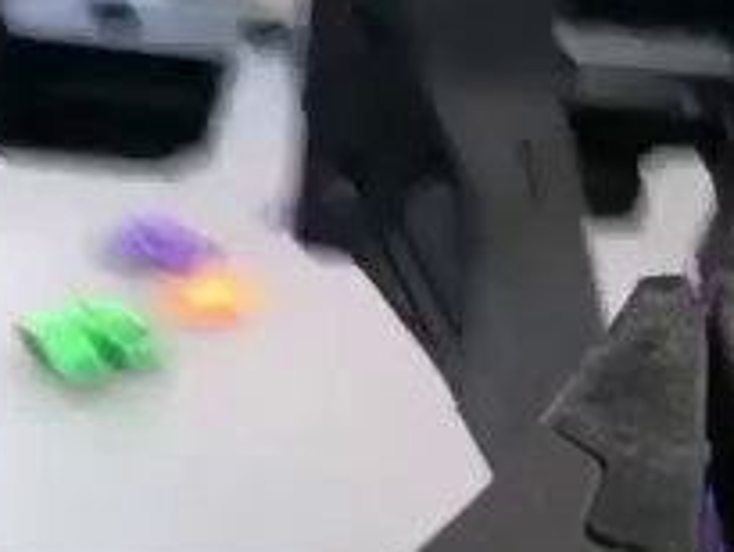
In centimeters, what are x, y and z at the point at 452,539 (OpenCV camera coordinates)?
(0.5, 1.4, 6.4)

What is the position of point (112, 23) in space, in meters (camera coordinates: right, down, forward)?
(-0.033, -0.034, 0.161)

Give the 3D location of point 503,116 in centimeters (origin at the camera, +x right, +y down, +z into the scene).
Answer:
(1.7, -1.9, 13.9)

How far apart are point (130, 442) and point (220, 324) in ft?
0.19

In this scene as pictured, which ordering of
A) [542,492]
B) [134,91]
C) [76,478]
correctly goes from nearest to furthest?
[542,492]
[134,91]
[76,478]

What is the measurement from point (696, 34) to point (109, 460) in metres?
0.25

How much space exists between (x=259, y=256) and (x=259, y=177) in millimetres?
55

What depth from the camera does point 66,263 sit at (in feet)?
1.45

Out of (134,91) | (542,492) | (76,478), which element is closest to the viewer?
(542,492)

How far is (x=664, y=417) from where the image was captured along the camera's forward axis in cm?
7.5

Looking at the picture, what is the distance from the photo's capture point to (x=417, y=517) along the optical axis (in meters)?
0.34

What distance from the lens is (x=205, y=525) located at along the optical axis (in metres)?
0.34

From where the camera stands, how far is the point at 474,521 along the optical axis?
0.212 feet

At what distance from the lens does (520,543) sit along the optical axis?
0.06m

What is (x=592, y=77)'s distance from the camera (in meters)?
0.17

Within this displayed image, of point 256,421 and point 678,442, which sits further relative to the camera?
point 256,421

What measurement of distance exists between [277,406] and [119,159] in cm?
21.1

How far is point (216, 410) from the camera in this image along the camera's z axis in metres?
0.38

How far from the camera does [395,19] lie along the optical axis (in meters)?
0.14

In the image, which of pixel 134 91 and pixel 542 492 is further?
pixel 134 91

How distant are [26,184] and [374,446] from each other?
0.660ft
